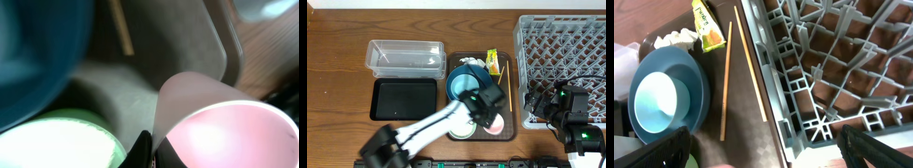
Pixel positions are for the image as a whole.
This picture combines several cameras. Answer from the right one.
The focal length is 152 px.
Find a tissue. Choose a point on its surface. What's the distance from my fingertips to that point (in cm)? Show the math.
Where the fingertips would meet: at (761, 139), depth ≈ 9.5 cm
Tissue: at (675, 39), depth ≈ 34.0 cm
Forward = object depth − fingertip depth = 34.0 − 9.5 = 24.5 cm
Right of the fingertips ≈ -19.6 cm
Down from the fingertips ≈ -13.4 cm
Straight-line distance = √(forward² + right² + down²) = √(24.5² + (-19.6)² + (-13.4)²) = 34.1 cm
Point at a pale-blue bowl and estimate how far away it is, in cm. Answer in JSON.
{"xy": [658, 100], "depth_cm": 33.6}
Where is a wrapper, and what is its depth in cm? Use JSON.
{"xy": [708, 28], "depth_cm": 30.7}
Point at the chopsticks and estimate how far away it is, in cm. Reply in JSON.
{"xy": [726, 84], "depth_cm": 29.8}
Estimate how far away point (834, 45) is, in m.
0.233
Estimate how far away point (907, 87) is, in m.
0.205
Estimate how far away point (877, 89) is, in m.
0.218
